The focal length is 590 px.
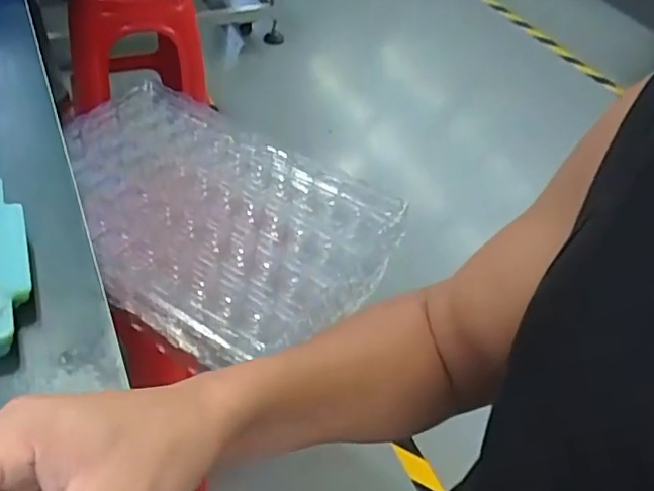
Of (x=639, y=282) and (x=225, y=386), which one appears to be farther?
(x=225, y=386)

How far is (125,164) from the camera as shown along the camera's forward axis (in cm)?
88.5

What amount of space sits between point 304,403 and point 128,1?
1365 mm

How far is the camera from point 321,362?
330 mm

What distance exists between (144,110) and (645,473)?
3.008ft

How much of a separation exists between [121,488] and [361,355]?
0.17 metres

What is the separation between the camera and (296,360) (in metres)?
0.32

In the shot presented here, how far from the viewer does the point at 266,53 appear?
253.4 cm

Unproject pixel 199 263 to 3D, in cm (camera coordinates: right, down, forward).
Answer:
(-16.7, 2.4, 74.0)

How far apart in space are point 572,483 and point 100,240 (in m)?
0.64

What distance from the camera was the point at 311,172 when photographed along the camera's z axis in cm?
90.2

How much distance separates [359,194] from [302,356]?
0.59 metres

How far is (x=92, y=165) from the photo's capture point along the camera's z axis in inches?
33.45

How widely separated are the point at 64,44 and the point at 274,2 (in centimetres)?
80.1

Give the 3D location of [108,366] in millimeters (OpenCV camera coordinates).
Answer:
(-158, 87, 399)

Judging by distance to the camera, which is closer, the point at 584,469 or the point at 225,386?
the point at 584,469

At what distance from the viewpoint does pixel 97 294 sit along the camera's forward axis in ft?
1.47

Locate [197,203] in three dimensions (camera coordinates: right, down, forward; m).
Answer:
(-0.190, -0.059, 0.830)

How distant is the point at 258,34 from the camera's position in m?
2.40

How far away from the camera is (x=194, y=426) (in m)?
0.24
